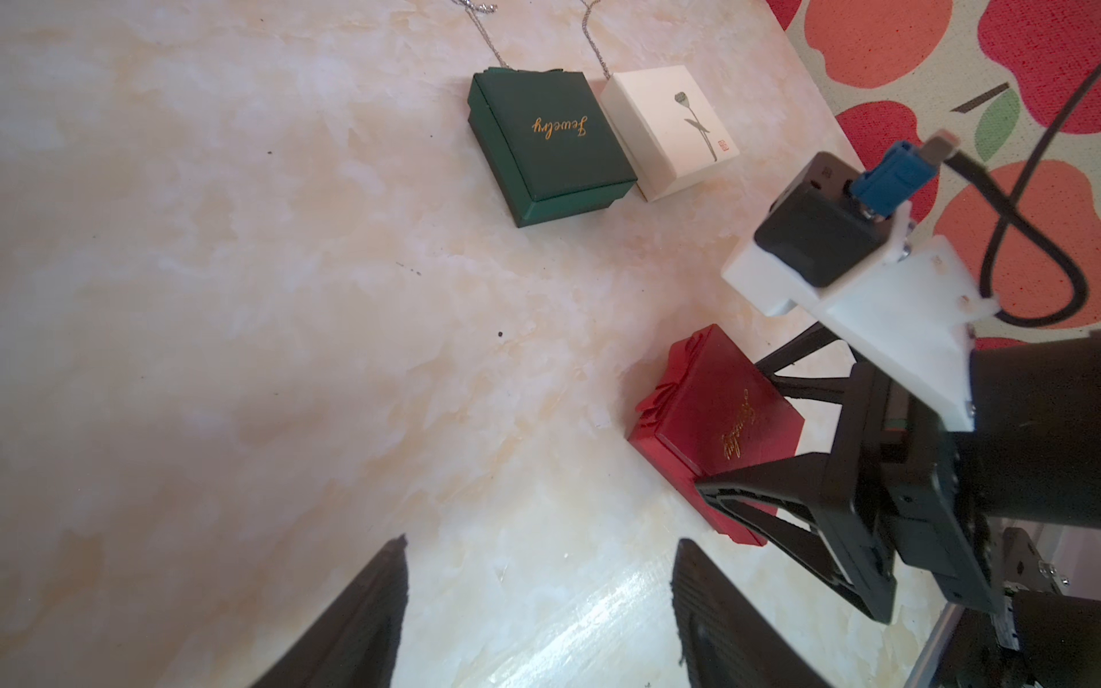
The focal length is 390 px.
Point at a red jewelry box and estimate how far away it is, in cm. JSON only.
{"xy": [717, 423], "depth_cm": 21.4}
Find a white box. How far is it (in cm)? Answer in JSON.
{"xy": [651, 101], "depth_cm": 29.0}
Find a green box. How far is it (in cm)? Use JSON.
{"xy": [559, 165], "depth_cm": 23.1}
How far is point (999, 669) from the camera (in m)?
0.28
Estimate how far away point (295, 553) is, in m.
0.15
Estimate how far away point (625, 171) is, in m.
0.25
